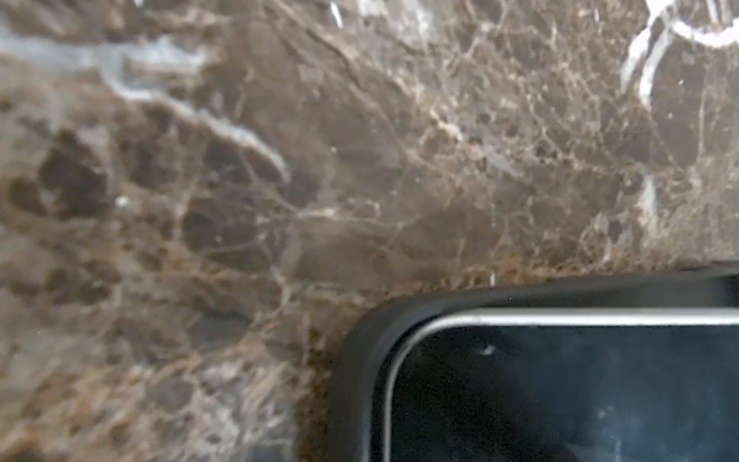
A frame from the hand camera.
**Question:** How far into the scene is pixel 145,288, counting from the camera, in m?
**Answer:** 0.088 m

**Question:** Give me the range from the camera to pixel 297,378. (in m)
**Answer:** 0.100 m

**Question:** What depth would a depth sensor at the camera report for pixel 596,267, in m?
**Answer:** 0.139 m

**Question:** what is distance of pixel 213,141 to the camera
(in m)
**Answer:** 0.092 m

